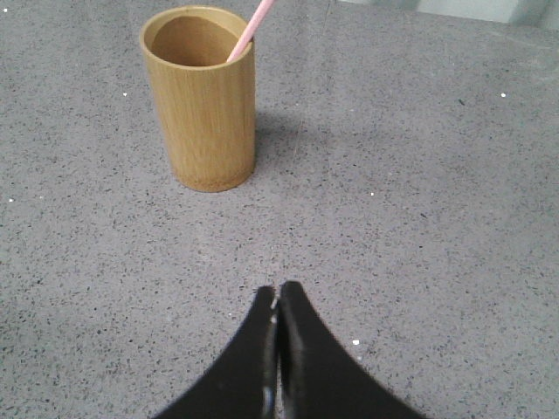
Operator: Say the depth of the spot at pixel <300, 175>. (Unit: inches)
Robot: 15.8 in
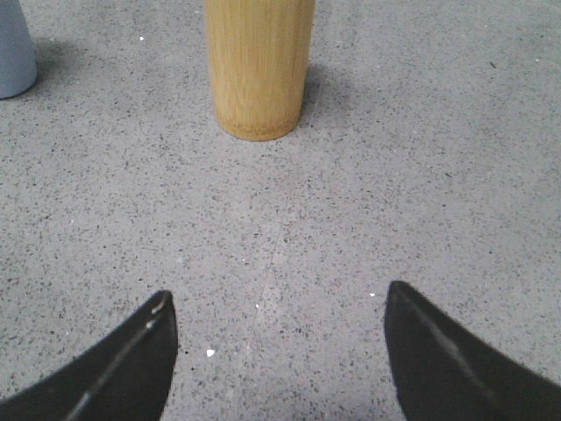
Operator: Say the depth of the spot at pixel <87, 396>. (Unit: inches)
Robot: 2.7 in
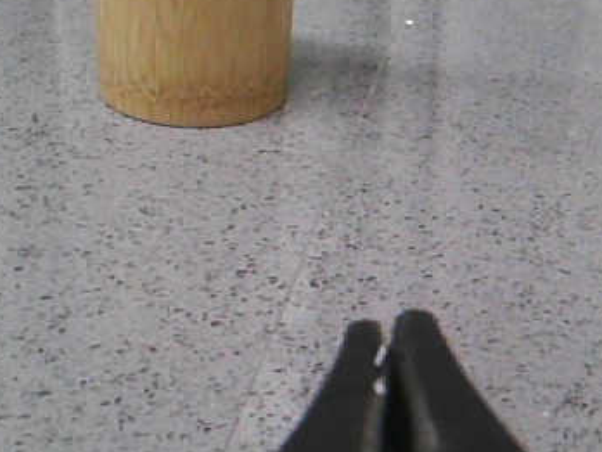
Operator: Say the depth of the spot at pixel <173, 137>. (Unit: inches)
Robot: 13.1 in
